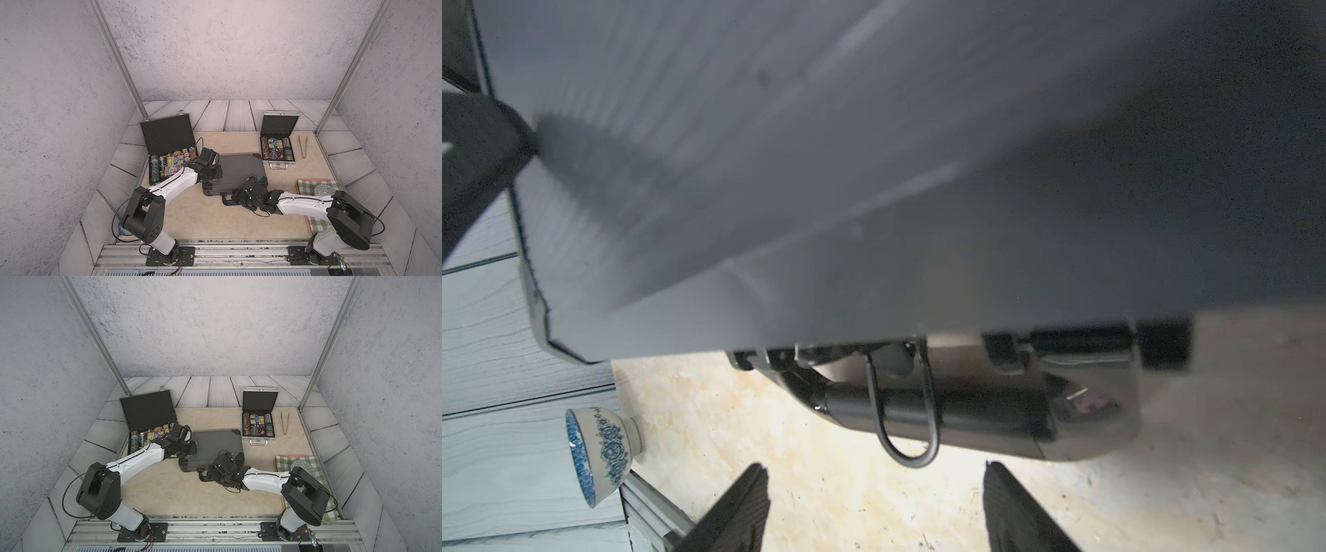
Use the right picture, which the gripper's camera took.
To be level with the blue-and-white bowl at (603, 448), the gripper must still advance 7 inches.
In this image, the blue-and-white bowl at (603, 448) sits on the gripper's left.
